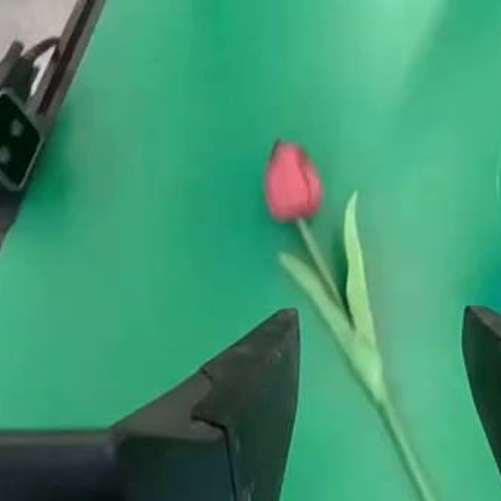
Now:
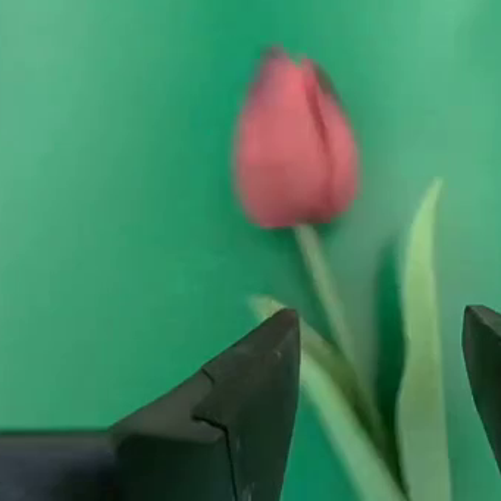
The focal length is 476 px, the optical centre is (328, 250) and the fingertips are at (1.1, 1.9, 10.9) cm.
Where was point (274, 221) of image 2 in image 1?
[285, 218]
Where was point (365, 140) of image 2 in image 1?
[326, 178]
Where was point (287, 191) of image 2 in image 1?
[290, 204]
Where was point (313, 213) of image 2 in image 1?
[302, 212]
